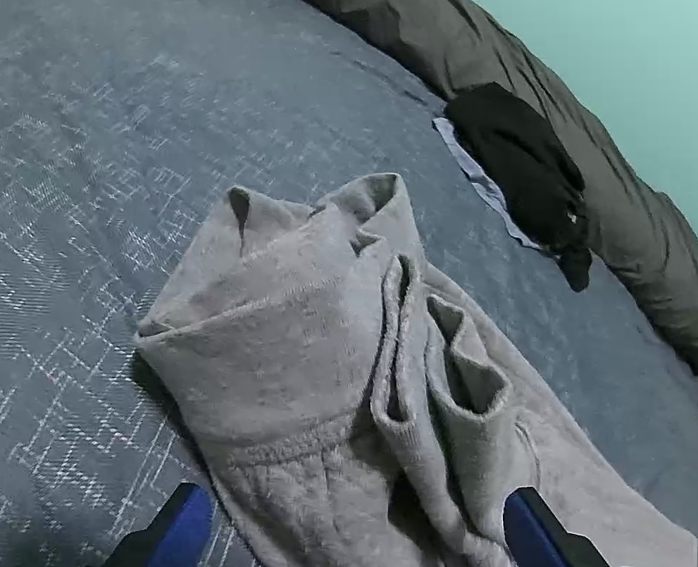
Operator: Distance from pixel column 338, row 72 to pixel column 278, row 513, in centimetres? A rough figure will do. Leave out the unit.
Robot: 50
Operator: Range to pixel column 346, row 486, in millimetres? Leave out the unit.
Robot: 119
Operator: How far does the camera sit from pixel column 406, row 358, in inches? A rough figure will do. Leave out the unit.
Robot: 5
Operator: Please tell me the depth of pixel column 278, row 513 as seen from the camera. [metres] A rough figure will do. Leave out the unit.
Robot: 0.12
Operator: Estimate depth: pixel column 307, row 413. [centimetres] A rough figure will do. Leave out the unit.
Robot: 12
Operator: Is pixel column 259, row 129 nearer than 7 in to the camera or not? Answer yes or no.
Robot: no
